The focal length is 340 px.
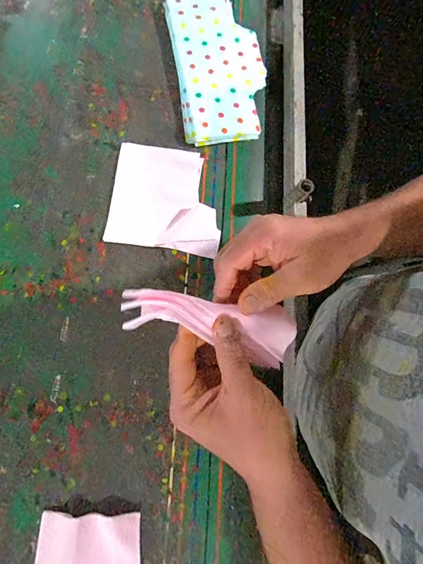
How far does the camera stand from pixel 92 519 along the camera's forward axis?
427 millimetres

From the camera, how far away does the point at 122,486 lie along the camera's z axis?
0.439 meters

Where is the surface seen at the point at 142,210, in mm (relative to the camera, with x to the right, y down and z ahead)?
(-108, -115, 503)

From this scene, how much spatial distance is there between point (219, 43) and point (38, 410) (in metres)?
0.628

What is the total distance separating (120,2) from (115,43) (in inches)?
3.69

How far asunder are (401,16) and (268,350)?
871mm

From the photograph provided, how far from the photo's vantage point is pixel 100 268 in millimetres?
480

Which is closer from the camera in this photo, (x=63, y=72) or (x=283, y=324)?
(x=283, y=324)

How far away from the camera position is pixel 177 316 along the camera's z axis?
29.2 centimetres

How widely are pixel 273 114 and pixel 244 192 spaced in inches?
6.19

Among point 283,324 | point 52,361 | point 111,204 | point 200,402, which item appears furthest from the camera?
point 111,204

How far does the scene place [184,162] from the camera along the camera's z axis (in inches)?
20.36

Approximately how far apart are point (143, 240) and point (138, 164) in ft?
0.425

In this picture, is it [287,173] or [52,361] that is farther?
[287,173]

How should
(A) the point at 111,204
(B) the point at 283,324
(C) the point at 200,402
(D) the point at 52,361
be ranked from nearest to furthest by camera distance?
1. (C) the point at 200,402
2. (B) the point at 283,324
3. (D) the point at 52,361
4. (A) the point at 111,204

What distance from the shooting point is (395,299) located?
1.098 ft

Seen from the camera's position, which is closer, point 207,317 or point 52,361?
point 207,317

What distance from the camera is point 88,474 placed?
0.438m

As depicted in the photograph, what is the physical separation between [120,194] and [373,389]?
0.411m

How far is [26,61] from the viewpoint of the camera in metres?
0.530

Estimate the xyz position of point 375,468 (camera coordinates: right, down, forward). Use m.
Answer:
(0.124, 0.140, 0.287)

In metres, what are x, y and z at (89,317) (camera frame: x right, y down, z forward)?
(-0.173, 0.044, 0.471)

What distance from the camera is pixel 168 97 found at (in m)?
0.532
